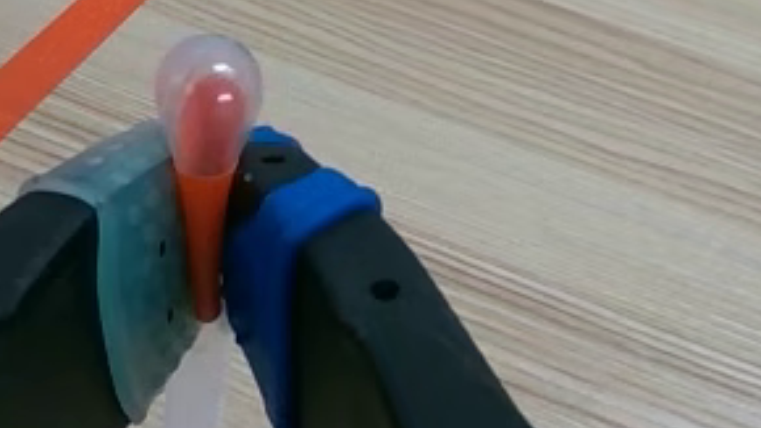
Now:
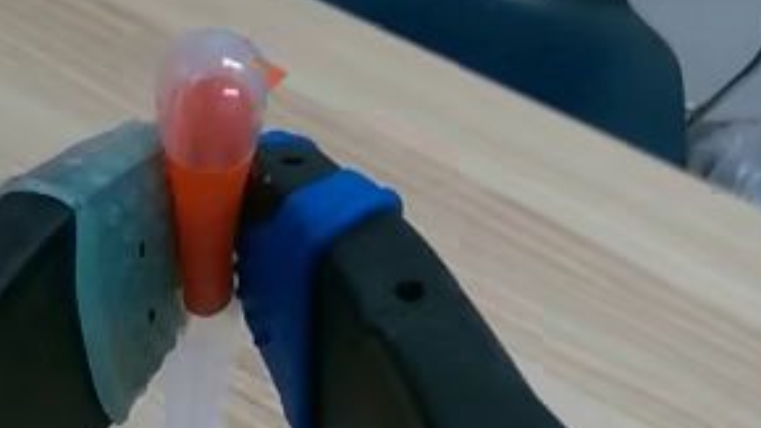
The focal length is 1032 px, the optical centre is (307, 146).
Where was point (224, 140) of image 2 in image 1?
moved
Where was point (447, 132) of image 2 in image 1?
out of view
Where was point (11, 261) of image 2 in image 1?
on the gripper
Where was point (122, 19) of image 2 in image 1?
out of view
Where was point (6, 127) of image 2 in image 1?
out of view
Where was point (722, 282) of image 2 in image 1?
out of view
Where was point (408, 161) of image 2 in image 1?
out of view
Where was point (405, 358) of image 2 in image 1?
on the gripper
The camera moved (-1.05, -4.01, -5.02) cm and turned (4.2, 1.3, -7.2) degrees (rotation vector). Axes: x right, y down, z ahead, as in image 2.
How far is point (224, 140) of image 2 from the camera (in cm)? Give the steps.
Match in image 1: it moved, so can't triangulate
Depth by eye ~ 11.2 cm
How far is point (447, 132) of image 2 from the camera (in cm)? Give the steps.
Match in image 1: out of view, so can't triangulate
Depth by eye ~ 45.6 cm
